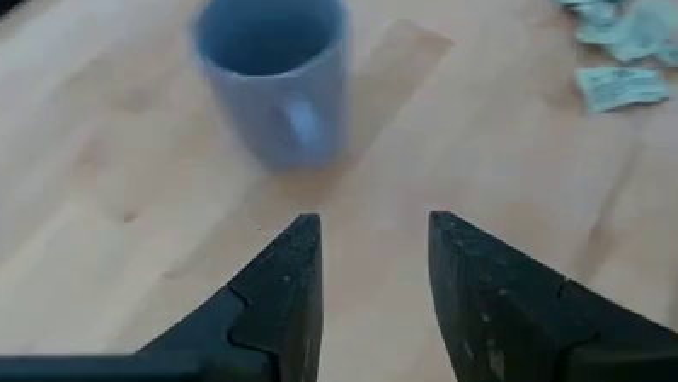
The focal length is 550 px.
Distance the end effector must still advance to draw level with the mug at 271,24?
Still 24.6 cm.
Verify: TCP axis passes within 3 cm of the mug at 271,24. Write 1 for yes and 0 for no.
0
